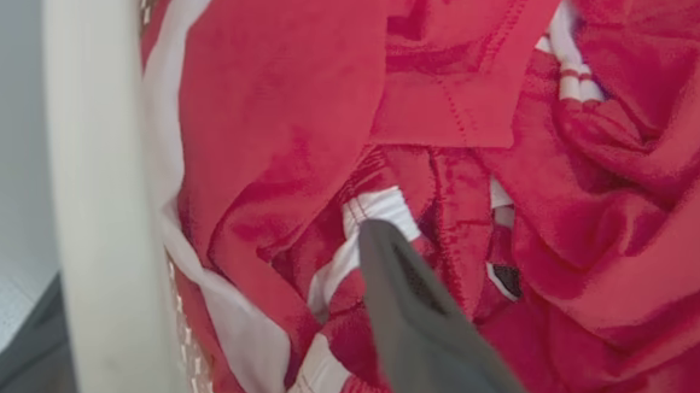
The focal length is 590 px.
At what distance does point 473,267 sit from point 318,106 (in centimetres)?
8.8

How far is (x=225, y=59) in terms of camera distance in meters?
0.17

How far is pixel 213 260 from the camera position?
0.18m

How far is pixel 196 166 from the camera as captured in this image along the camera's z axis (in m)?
0.17

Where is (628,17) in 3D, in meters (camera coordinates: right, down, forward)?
(0.105, -0.069, 0.248)

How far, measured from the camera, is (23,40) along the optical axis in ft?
0.60

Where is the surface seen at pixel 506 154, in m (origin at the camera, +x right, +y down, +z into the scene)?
(0.055, -0.015, 0.229)

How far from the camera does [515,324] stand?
26.0 centimetres

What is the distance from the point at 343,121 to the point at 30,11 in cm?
10.9

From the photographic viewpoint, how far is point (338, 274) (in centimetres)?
20.7

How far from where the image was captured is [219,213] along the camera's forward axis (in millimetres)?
179

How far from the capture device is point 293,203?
0.635 feet

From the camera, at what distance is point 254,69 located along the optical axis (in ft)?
0.58

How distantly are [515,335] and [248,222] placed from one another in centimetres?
13.1

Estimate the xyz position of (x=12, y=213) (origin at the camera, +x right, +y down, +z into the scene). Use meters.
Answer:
(-0.112, 0.006, 0.186)

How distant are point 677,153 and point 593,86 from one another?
39 millimetres

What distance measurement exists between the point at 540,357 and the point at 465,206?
74mm

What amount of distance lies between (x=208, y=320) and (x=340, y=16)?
101 millimetres
